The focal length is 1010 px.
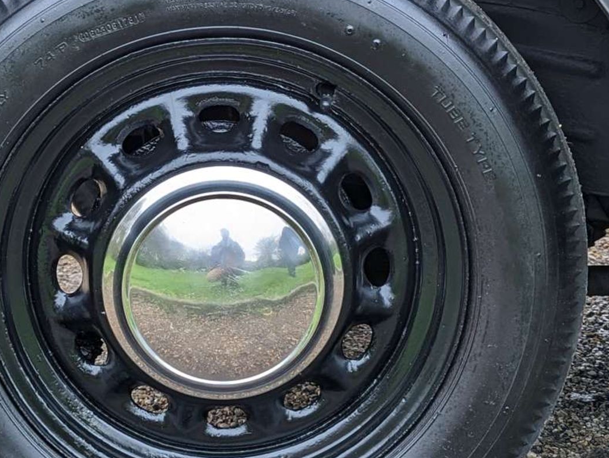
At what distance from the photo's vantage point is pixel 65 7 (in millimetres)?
1554

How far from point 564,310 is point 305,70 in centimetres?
57

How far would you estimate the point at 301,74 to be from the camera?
1.66 meters

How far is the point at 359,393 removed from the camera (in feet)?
5.81

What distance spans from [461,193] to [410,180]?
0.30 feet

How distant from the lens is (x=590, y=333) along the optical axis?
9.71ft

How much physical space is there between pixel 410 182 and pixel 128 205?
470mm

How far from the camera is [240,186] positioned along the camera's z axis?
1.64 metres

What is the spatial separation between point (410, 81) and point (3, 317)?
0.77m

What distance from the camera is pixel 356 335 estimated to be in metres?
2.79

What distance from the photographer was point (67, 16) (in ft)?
5.10

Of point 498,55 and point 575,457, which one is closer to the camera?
point 498,55

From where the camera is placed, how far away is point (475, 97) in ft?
5.25

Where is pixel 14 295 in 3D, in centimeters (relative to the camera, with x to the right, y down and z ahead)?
(-49, 11, 168)

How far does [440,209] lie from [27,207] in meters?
0.69

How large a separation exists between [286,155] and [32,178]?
1.40ft

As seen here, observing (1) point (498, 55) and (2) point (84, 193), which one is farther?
(2) point (84, 193)

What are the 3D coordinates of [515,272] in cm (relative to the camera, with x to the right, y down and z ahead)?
(34, 7, 165)

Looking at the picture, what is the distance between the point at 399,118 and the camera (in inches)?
64.8

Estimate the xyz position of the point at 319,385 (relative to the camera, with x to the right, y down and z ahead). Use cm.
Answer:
(3, 27, 178)
